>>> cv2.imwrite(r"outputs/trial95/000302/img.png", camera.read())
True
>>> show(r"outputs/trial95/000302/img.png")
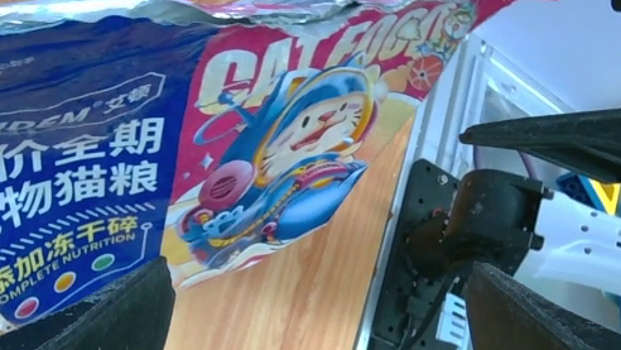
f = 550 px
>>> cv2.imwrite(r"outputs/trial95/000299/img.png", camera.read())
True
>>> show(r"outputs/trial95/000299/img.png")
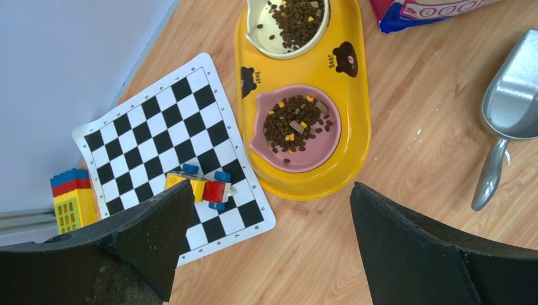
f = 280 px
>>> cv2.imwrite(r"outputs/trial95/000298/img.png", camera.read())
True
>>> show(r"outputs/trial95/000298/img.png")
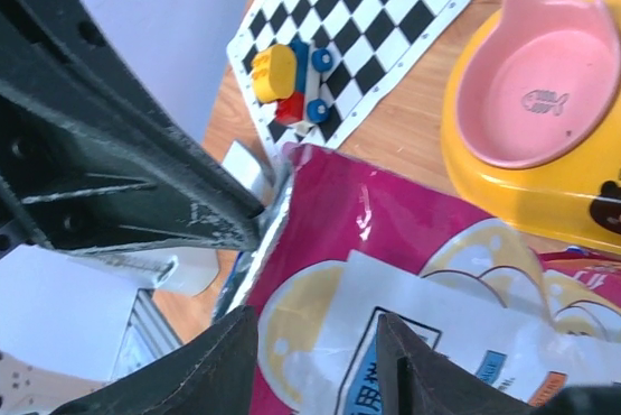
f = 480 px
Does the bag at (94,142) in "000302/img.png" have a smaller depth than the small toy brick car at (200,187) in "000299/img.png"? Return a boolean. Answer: True
